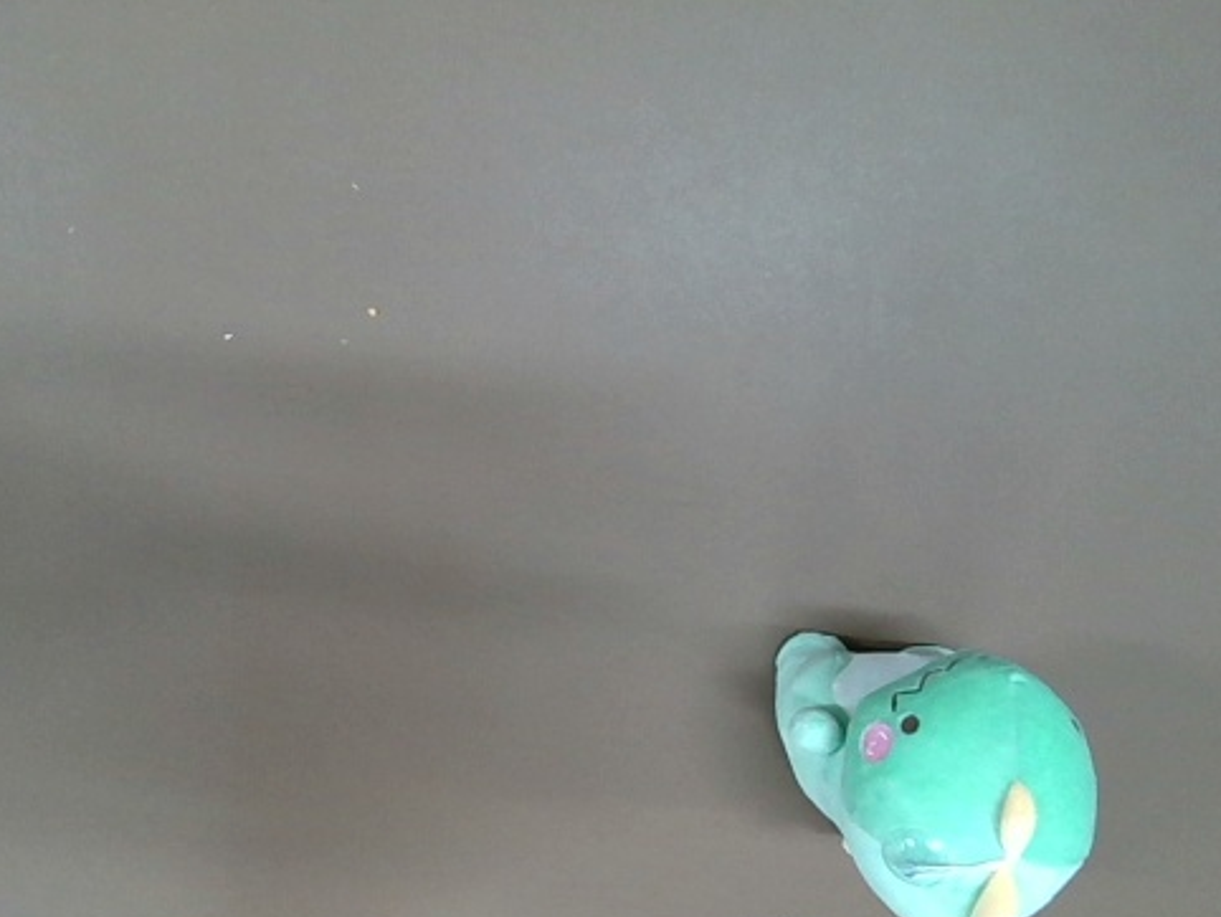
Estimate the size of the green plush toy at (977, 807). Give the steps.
Actual span: about 13.8 cm
Opposite edges: (870, 654), (1046, 905)
Apparent span = sqrt((1046 - 870)^2 + (905 - 654)^2) = 307 px
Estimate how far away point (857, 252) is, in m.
0.491
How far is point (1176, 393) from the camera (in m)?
0.498
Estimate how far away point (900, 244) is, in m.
0.489
